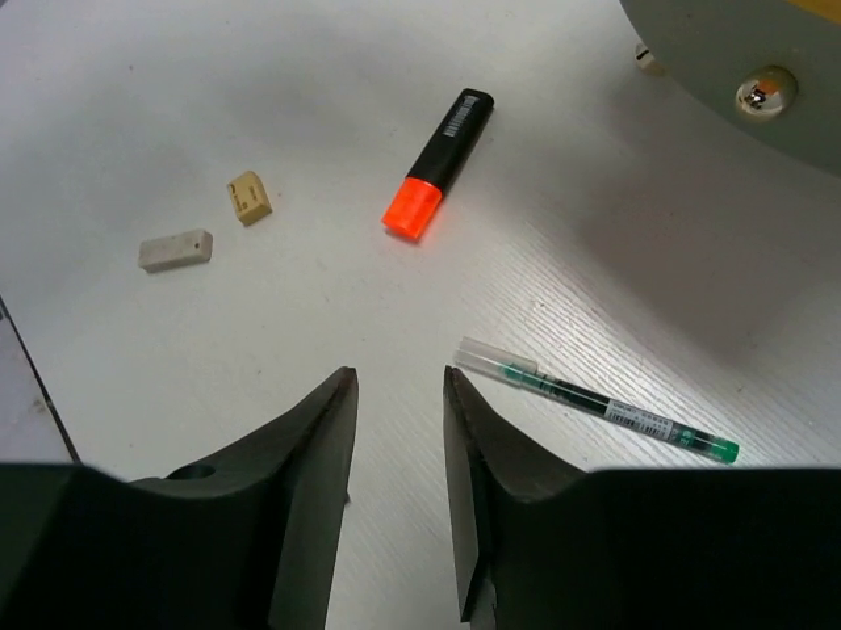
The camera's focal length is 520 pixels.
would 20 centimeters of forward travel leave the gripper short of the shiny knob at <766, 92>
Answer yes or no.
No
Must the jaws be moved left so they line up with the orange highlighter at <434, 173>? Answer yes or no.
No
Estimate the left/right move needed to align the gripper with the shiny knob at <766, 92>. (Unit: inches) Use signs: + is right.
6.0
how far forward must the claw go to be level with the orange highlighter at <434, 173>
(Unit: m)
0.184
